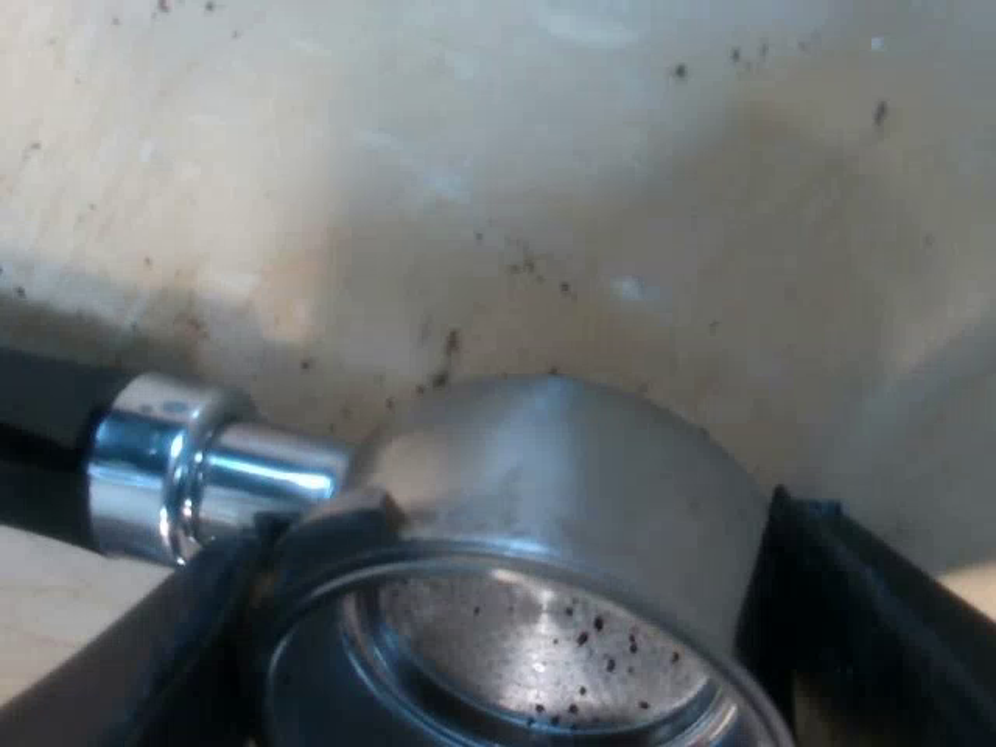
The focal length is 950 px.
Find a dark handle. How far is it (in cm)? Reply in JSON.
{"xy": [53, 400], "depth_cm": 12.7}
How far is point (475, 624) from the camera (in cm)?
12.4
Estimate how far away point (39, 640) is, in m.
0.203
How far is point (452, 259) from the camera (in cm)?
11.6
